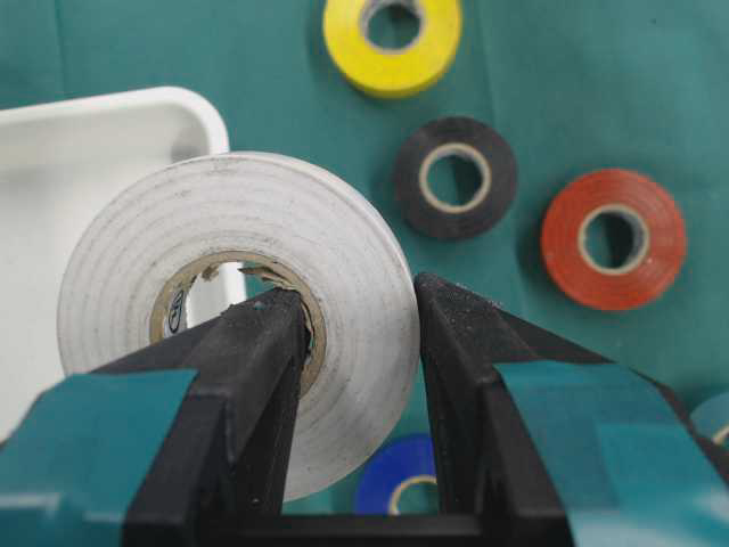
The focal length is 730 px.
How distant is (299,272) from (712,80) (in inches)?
13.73

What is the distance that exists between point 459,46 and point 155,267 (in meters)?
0.314

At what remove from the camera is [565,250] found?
38.9 centimetres

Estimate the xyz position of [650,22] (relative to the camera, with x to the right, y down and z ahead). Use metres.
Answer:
(0.167, -0.138, 0.407)

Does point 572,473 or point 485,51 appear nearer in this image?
point 572,473

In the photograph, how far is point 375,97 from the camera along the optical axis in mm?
417

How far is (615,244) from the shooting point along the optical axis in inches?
15.83

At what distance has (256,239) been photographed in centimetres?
14.5

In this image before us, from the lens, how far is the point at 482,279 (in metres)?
0.410

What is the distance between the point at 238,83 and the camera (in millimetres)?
424

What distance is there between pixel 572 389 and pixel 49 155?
0.394 metres

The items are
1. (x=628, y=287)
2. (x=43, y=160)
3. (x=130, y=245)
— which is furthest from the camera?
(x=43, y=160)

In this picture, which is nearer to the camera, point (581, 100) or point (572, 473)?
point (572, 473)

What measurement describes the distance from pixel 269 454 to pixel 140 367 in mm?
33

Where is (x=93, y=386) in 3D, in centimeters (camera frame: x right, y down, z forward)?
(-3.4, 1.6, 9.6)

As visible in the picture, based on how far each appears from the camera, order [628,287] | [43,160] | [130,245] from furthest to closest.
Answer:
[43,160]
[628,287]
[130,245]

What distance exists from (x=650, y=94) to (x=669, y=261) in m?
0.097

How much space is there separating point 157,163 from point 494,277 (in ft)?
0.679

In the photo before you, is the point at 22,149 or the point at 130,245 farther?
the point at 22,149

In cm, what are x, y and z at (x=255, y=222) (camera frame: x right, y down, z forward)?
(-2.0, -0.9, 14.4)

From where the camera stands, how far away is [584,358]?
108 mm

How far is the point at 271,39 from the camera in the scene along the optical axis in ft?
1.389

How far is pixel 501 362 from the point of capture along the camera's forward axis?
107 millimetres
